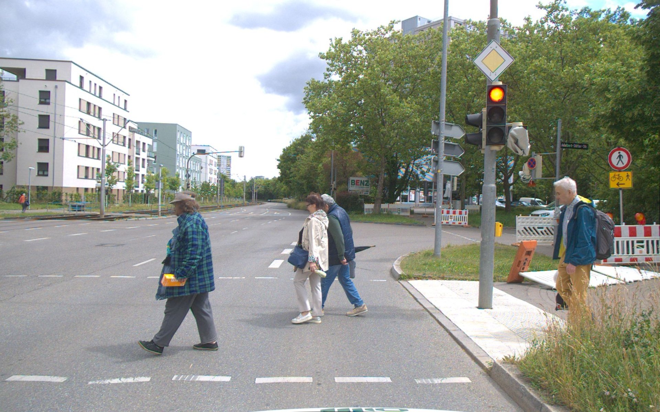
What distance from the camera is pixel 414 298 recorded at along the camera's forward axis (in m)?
8.96

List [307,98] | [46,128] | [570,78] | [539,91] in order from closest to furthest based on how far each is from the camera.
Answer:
[570,78], [539,91], [307,98], [46,128]

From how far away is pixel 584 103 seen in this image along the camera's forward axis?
3561 cm

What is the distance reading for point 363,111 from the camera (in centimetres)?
4278

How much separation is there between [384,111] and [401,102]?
2.91 m

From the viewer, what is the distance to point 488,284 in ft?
34.1

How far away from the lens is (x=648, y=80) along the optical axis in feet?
52.6

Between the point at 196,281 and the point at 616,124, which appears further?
the point at 616,124

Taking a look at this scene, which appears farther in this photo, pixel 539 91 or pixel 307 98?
pixel 307 98

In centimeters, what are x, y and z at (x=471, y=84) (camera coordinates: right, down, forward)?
(924, -764, 3771)

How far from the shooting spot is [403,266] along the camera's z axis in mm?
11908

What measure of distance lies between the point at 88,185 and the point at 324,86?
48552 mm

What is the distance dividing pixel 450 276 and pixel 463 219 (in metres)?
30.8

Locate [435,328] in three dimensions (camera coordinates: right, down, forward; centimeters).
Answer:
(125, 150, 697)

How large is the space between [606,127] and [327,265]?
45.0 feet

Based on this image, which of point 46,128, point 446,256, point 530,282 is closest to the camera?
point 530,282

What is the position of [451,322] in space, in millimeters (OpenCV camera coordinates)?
(1465, 1439, 6986)

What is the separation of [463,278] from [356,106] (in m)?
33.2

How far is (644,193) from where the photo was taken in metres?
18.2

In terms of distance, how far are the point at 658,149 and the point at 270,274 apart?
15.9 metres

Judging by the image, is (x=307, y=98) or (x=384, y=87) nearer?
(x=384, y=87)

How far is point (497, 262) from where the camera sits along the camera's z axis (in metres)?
13.5

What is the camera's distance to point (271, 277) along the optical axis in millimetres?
10959
